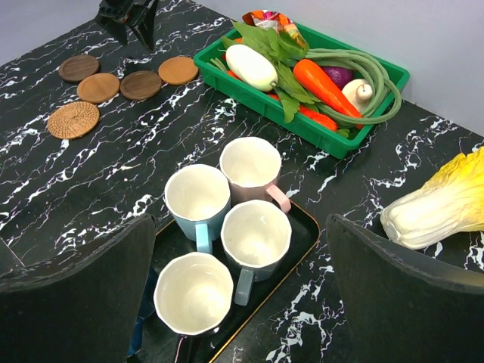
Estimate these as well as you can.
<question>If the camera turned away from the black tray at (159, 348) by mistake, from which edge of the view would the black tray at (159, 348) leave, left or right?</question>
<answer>Left</answer>
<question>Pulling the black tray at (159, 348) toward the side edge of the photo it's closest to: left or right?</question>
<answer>Left</answer>
